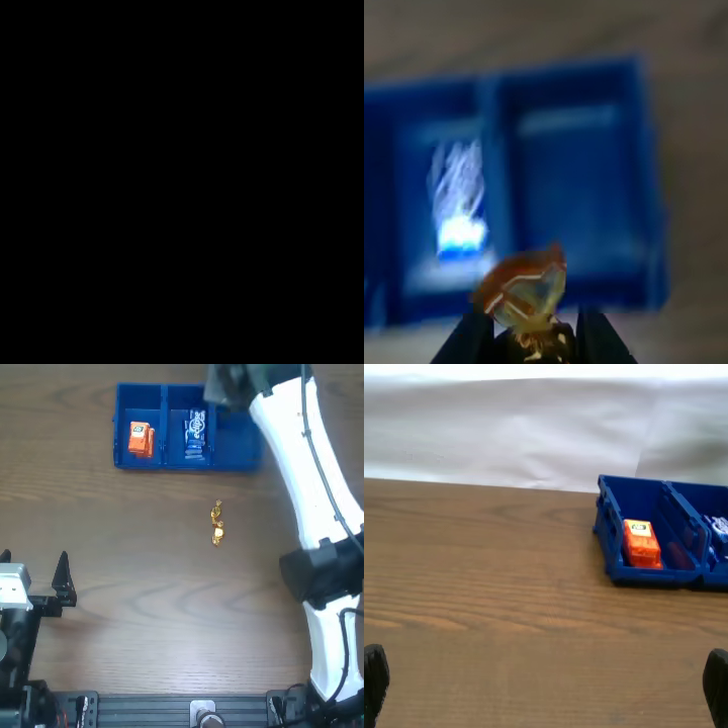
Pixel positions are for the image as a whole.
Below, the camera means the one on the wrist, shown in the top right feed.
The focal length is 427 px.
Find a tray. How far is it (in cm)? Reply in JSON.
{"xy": [579, 186], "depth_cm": 33.9}
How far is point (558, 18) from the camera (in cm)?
36.4
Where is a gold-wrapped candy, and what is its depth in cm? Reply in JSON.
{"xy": [523, 290], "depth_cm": 8.2}
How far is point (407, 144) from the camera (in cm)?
34.6
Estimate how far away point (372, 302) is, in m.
0.283
